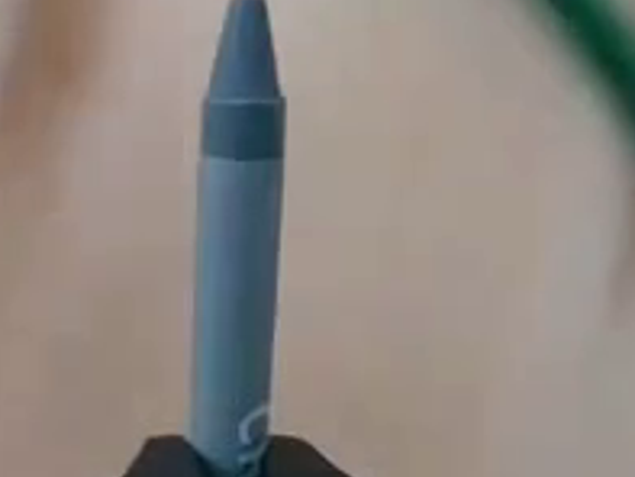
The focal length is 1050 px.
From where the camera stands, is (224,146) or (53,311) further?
(53,311)

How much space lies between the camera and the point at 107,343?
16.8 cm

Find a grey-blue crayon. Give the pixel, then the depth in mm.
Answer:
(227, 369), 93 mm

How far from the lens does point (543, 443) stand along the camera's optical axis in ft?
0.591

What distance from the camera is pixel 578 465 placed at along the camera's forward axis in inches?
7.13

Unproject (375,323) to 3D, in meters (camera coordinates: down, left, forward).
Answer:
(0.014, -0.009, 0.176)

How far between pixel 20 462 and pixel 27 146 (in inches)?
2.04

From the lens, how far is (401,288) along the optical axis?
0.177 metres

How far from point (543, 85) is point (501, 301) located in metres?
0.036

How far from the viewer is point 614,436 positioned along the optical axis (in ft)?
0.599

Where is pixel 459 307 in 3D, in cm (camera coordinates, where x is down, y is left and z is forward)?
(1.2, -2.3, 17.9)

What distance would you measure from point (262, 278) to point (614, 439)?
11.0 cm

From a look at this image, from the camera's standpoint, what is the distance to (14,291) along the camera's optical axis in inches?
6.51

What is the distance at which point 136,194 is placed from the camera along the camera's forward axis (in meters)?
0.170

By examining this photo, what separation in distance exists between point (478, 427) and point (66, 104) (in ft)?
0.284

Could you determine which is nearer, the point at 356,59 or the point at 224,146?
the point at 224,146

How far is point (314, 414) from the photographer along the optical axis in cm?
17.3
